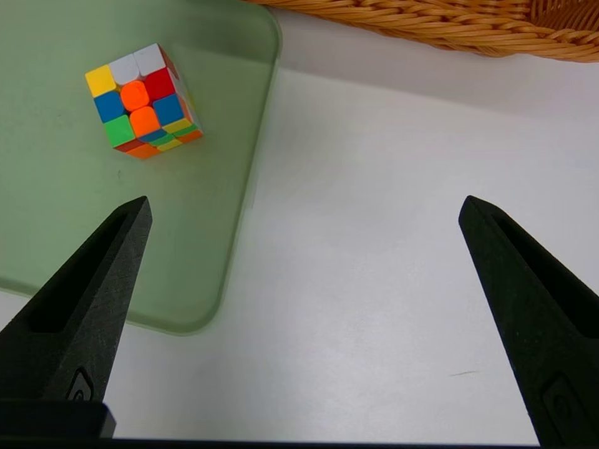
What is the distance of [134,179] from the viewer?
12.64 inches

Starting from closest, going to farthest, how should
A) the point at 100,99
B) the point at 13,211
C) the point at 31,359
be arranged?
the point at 31,359 → the point at 100,99 → the point at 13,211

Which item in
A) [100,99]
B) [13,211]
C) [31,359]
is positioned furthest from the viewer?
[13,211]

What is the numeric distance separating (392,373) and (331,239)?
0.382 feet

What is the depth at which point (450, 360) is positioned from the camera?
327mm

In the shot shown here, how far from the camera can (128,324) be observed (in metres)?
0.32

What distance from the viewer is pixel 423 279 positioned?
0.33 meters

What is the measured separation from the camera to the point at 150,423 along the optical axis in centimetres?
32.3

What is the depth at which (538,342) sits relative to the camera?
0.08 metres

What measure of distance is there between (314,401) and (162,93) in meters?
0.26

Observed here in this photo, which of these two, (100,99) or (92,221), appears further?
(92,221)

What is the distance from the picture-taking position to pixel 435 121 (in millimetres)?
328

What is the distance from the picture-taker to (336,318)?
0.33m

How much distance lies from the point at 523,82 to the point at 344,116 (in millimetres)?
142

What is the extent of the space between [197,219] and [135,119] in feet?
0.30

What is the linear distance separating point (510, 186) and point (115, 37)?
0.34 metres

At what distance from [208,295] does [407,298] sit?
0.16 m

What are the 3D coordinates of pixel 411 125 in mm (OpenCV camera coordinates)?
(88, -79, 327)

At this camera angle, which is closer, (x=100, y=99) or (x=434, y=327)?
(x=100, y=99)

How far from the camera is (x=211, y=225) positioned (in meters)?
0.32

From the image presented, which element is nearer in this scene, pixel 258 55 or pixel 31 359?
pixel 31 359

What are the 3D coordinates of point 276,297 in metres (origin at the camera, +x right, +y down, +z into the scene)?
(-0.019, 0.058, 0.325)

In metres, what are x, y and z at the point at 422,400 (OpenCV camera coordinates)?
(0.097, 0.139, 0.327)
